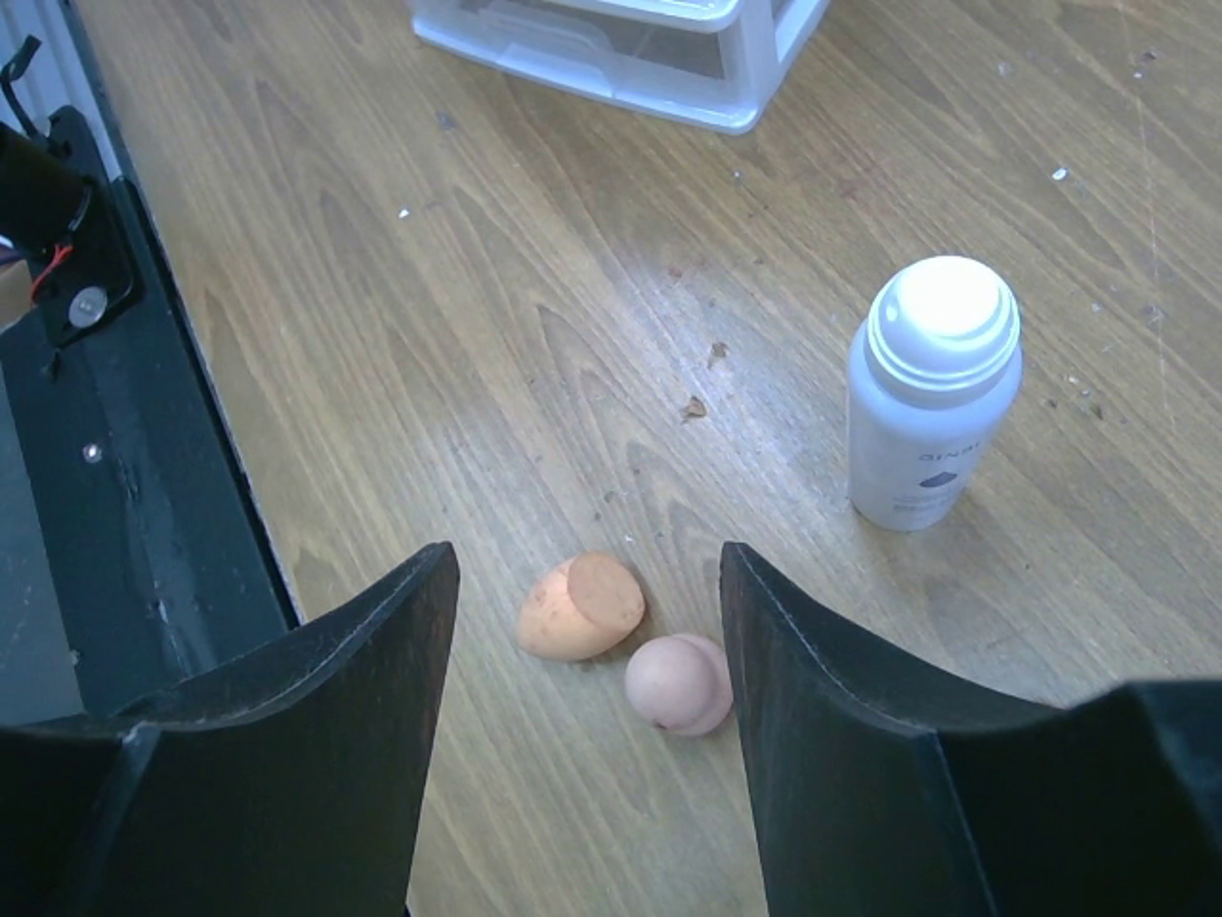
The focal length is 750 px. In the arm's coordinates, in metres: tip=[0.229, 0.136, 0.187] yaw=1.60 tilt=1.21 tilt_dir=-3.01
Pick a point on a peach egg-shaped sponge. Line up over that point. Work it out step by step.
Peach egg-shaped sponge: at (587, 602)
Going straight down, the gripper lands at: (708, 635)
Gap right in the picture ~ -0.046 m
Gap up in the picture ~ 0.013 m
Picture right, in the arm's axes = (cos(yaw), sin(yaw)) = (cos(1.60), sin(1.60)) = (-0.029, 1.000)
Picture up, in the arm's axes = (-sin(yaw), cos(yaw)) = (-1.000, -0.029)
Move = gap right * picture right + gap up * picture up = -0.046 * (-0.029, 1.000) + 0.013 * (-1.000, -0.029) = (-0.012, -0.046) m
Goal = tip + move = (0.229, 0.136) + (-0.012, -0.046) = (0.217, 0.090) m
Length of the move = sqrt((-0.012)**2 + (-0.046)**2) = 0.048 m
Lined up to begin with (within 0.02 m)? 0.048 >= 0.02, so no
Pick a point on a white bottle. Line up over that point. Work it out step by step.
White bottle: at (936, 354)
Going straight down, the gripper lands at: (708, 635)
Gap right in the picture ~ 0.074 m
Gap up in the picture ~ 0.047 m
Picture right, in the arm's axes = (cos(yaw), sin(yaw)) = (cos(1.60), sin(1.60)) = (-0.029, 1.000)
Picture up, in the arm's axes = (-sin(yaw), cos(yaw)) = (-1.000, -0.029)
Move = gap right * picture right + gap up * picture up = 0.074 * (-0.029, 1.000) + 0.047 * (-1.000, -0.029) = (-0.049, 0.073) m
Goal = tip + move = (0.229, 0.136) + (-0.049, 0.073) = (0.180, 0.209) m
Length of the move = sqrt((-0.049)**2 + 0.073**2) = 0.088 m
Lined up to begin with (within 0.02 m)? 0.088 >= 0.02, so no
